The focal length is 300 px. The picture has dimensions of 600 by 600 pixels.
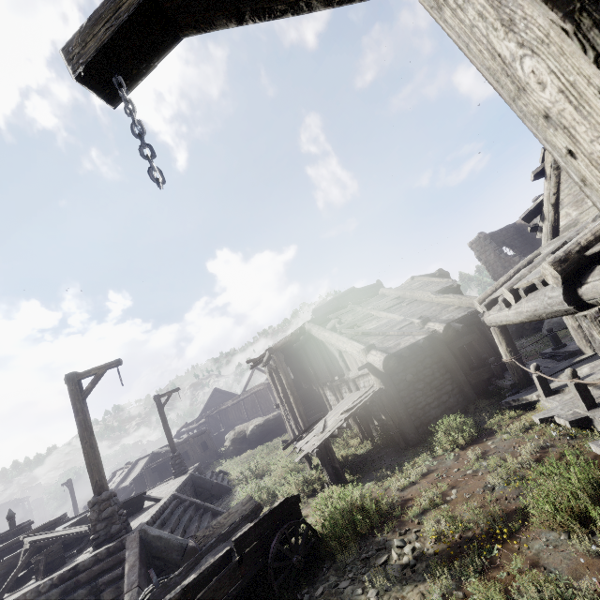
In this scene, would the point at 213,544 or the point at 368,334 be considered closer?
the point at 213,544

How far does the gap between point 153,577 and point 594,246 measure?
936 cm

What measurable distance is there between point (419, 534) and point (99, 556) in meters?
7.38

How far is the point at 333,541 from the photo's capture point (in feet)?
17.8

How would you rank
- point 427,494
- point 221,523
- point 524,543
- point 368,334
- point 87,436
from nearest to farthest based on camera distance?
point 524,543, point 427,494, point 221,523, point 87,436, point 368,334

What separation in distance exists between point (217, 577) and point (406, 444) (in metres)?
6.40

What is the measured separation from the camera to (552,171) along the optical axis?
713 cm

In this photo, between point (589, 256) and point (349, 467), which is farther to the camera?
point (349, 467)

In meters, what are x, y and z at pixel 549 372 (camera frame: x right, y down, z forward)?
(6.96, 2.02, 8.35)

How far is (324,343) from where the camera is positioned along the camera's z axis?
14.1 metres

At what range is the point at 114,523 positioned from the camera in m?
7.89

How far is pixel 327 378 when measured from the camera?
1531 centimetres

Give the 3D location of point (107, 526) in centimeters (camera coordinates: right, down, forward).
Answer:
(-504, 592, 785)

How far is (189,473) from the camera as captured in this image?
14633mm

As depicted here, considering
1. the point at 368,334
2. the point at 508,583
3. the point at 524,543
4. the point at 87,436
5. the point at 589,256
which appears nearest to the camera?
the point at 508,583

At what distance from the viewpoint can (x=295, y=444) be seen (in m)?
11.2

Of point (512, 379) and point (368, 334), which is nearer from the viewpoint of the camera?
point (512, 379)

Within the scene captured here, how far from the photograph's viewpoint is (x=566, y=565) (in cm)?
333

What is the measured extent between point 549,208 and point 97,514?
14.3m

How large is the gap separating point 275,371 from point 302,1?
643 inches

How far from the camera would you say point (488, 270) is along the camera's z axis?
2719 centimetres

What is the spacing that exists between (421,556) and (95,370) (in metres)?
9.61

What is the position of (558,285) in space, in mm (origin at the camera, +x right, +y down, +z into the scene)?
(4083, -230, 4742)
